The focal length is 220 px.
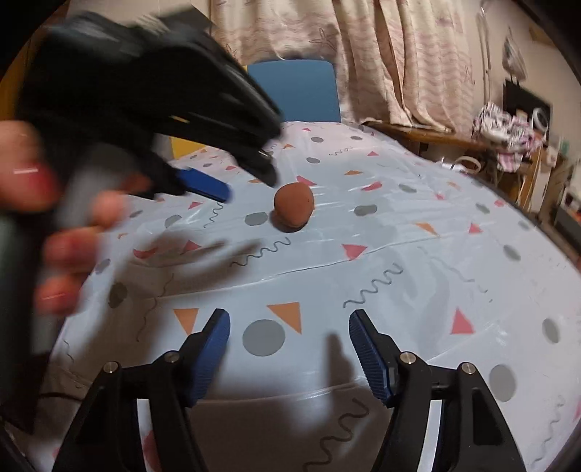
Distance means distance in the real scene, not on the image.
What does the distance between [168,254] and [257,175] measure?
16.4 centimetres

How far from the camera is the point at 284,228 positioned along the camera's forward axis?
26.4cm

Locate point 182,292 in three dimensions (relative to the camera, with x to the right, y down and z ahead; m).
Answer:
(-0.101, 0.037, 0.195)

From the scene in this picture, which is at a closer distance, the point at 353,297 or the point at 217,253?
the point at 353,297

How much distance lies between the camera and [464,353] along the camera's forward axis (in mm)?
111

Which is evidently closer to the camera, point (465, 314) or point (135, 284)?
point (465, 314)

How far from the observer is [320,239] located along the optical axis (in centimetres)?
23.9

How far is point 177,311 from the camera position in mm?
175

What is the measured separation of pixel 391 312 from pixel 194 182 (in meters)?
0.182

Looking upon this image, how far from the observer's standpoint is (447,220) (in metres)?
0.241

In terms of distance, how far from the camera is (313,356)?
5.34 inches

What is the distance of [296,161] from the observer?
408 mm

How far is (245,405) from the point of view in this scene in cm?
11.0

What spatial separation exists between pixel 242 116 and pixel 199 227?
221mm

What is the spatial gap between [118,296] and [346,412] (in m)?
0.236

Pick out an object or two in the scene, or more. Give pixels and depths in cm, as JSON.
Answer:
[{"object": "egg", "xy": [293, 207], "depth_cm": 24.7}]

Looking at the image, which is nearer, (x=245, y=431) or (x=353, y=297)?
(x=245, y=431)

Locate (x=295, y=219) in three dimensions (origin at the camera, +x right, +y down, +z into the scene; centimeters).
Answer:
(0.7, -3.8, 24.7)
